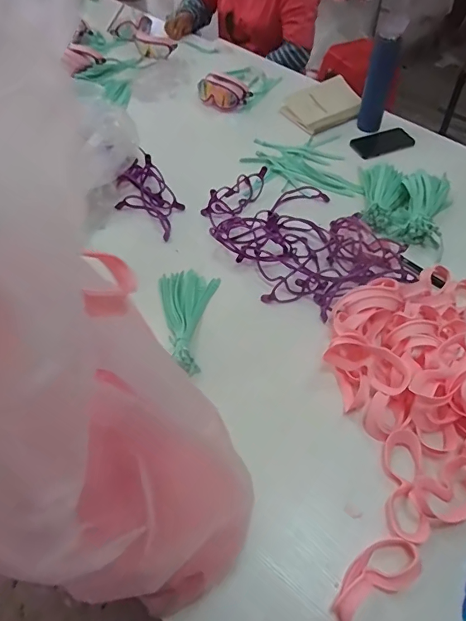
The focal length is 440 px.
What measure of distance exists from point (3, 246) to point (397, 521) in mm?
584

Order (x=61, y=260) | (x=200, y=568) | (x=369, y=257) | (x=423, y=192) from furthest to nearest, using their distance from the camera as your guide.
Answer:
(x=423, y=192) > (x=369, y=257) > (x=200, y=568) > (x=61, y=260)

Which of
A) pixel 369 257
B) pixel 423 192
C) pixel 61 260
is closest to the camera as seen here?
pixel 61 260

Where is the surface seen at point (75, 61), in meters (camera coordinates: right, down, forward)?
(-0.451, -0.718, 1.317)

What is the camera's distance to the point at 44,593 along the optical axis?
1226 mm

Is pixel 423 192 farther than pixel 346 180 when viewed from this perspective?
No

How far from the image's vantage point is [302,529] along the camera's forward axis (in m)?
0.63

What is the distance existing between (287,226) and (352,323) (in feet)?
0.96

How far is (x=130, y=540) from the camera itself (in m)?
0.31

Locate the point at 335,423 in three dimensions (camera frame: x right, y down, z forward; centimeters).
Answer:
(16.7, 18.4, 69.9)

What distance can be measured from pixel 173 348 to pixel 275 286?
22.2 cm

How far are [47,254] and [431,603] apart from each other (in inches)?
25.01

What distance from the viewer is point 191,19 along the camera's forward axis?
1.53 meters

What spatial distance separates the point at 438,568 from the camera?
58.0cm

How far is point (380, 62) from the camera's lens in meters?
1.08

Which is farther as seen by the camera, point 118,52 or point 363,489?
point 118,52

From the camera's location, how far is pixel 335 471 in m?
0.66

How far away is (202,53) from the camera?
143.9 cm

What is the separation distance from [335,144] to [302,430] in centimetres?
77.3

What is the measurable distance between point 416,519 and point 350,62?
198.2 cm

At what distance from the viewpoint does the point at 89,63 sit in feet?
4.43

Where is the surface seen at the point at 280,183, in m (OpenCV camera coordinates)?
(0.115, -0.297, 1.037)

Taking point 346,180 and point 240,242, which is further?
point 346,180
